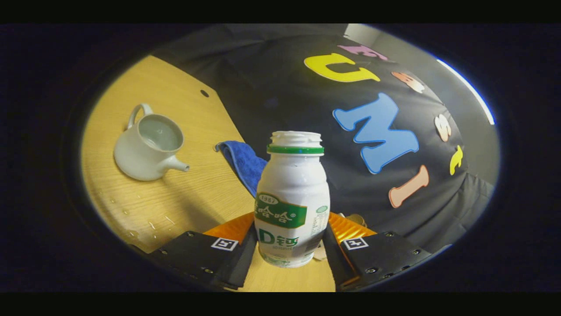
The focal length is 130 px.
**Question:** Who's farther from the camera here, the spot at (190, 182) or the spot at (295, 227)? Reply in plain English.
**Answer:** Looks like the spot at (190, 182).

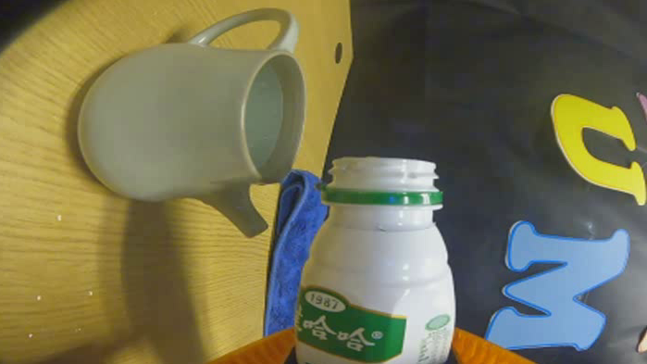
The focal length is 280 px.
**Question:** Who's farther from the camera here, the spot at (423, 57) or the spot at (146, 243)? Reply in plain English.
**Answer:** Looks like the spot at (423, 57).

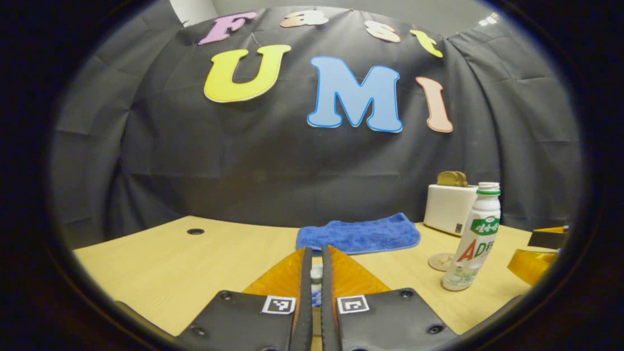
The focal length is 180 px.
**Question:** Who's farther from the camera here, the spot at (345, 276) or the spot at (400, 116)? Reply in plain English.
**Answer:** Looks like the spot at (400, 116).

